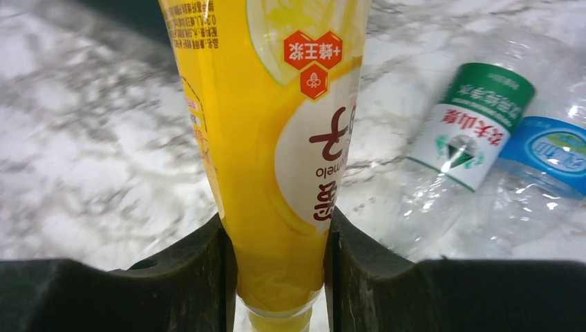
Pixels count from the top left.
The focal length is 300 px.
Prompt: Looking from the camera, on which side of the blue label seen at (546, 145) would you fail to find the yellow bottle seen at (269, 52), right or left?
1: left
2: right
Response: 2: right

Prompt: If the camera had to face away from the blue label seen at (546, 145), which way would it rotate, left or right?
1: left
2: right
Response: 1: left

Prompt: A robot computes the horizontal offset from the green label seen at (489, 90) to the yellow bottle seen at (269, 52) in image pixels, with x increasing rightward. Is that offset negative or positive?
1: negative
2: positive
Response: 1: negative

Prompt: If the yellow bottle seen at (269, 52) and the green label seen at (489, 90) swapped places, would the yellow bottle seen at (269, 52) look smaller to the camera afterward?
1: no
2: yes
Response: 2: yes

